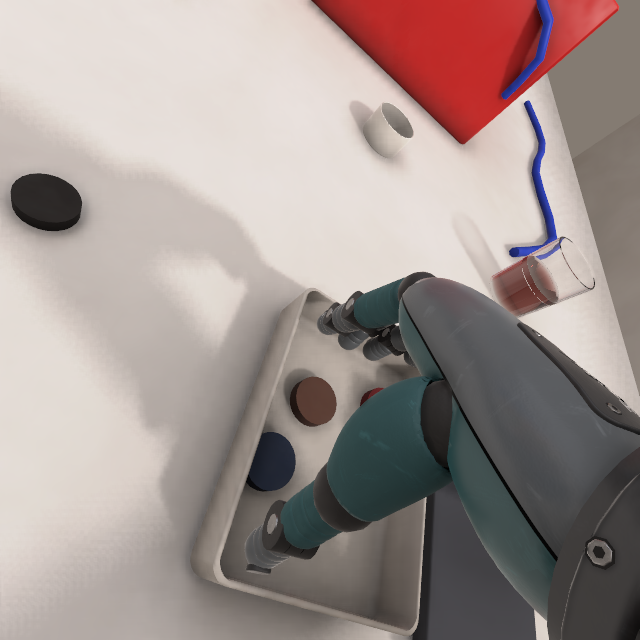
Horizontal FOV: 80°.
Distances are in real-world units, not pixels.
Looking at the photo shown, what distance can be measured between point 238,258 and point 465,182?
0.458m

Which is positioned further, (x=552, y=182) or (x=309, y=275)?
(x=552, y=182)

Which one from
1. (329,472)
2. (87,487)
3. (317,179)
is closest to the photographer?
(329,472)

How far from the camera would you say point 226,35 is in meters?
0.397

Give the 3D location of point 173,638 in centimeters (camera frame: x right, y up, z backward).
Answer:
(-7.1, -15.4, -18.3)

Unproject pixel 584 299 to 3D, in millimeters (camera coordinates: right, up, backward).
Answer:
(488, 38, -701)

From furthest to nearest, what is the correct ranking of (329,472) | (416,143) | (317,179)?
(416,143) → (317,179) → (329,472)

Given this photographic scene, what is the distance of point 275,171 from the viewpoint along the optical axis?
1.172 feet

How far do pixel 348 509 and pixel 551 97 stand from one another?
1.663m

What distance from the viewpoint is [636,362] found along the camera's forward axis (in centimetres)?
195.6

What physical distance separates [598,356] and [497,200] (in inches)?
12.18

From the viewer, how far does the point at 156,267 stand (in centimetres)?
25.3

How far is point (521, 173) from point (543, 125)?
439mm

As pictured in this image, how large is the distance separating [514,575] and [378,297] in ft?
0.343

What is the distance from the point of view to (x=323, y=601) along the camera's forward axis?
22.5 cm

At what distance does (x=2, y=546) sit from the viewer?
0.163m

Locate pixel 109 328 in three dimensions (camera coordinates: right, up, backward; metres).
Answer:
(-0.123, -0.005, -0.222)

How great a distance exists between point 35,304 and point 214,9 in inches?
14.95

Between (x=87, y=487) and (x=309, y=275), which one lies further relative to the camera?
(x=309, y=275)

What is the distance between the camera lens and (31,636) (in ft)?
0.519

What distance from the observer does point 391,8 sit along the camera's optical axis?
0.527 metres

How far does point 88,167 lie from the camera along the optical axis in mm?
253

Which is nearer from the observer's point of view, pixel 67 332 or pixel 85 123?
pixel 67 332
